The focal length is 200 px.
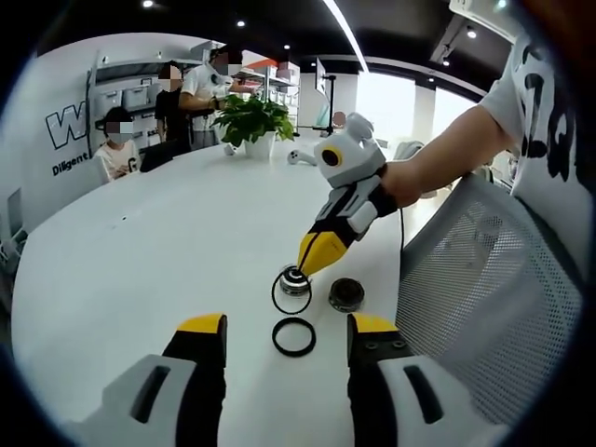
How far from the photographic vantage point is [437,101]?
3308 mm

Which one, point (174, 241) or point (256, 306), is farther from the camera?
point (174, 241)

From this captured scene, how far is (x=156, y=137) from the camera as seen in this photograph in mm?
1881

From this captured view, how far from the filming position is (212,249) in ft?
1.001

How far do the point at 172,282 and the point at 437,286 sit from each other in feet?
1.207

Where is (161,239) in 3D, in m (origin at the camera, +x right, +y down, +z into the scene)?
(-0.259, 0.023, 0.316)

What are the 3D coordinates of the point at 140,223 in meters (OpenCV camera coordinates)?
(-0.368, -0.010, 0.359)

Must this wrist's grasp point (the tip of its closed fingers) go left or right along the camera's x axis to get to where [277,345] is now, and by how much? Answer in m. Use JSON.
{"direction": "left", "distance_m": 0.023}

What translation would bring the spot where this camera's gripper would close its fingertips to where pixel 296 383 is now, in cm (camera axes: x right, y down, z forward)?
(-0.3, 8.5, 2.6)

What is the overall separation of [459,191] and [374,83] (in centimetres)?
549.4

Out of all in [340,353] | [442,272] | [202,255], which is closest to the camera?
[340,353]

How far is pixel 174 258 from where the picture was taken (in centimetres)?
27.6

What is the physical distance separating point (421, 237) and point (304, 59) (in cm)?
557.1

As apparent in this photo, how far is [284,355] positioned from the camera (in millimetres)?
168

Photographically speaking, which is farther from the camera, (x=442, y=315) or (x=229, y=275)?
(x=229, y=275)

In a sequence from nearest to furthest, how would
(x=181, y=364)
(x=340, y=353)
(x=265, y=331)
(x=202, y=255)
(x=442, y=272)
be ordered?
(x=181, y=364) < (x=340, y=353) < (x=265, y=331) < (x=442, y=272) < (x=202, y=255)

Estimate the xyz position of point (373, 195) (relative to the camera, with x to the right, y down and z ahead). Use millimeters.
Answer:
(84, -36, 201)

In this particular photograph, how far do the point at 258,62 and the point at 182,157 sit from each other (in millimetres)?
3582

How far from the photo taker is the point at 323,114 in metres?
1.880

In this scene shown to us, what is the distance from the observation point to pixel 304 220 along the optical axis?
398mm

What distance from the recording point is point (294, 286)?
0.228 metres

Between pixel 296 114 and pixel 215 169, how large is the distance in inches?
165.28

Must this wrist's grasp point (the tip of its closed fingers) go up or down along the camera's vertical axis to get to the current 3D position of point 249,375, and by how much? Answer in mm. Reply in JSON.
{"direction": "down", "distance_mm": 81}

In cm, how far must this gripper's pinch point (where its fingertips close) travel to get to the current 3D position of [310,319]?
10.2

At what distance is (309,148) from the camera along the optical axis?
1.174 metres

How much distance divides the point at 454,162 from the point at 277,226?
32.9 centimetres

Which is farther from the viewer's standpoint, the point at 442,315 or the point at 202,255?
the point at 202,255
